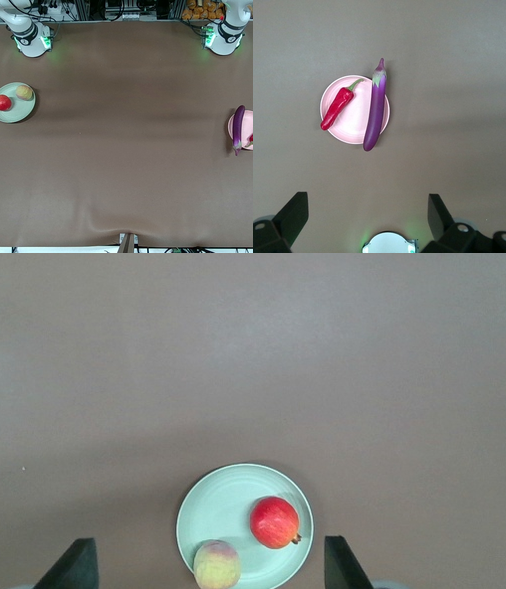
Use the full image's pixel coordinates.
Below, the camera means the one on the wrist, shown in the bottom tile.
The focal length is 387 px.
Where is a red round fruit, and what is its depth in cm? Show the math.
Location: (274, 521)
Edges: (275, 497), (275, 548)
Size in pixels = 548 - 497 = 51 px
True size: about 7.9 cm
Distance from the camera = focal length * true size / size in pixels = 387 * 7.9 / 51 = 59.9 cm
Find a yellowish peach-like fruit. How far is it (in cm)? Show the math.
Location: (215, 565)
Edges: (193, 566), (240, 566)
Size in pixels = 240 - 193 = 47 px
True size: about 7.3 cm
Distance from the camera = focal length * true size / size in pixels = 387 * 7.3 / 47 = 60.1 cm
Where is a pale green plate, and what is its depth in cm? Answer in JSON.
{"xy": [229, 507], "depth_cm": 64.6}
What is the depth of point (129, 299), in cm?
61.5
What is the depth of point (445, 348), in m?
0.636
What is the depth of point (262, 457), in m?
0.646
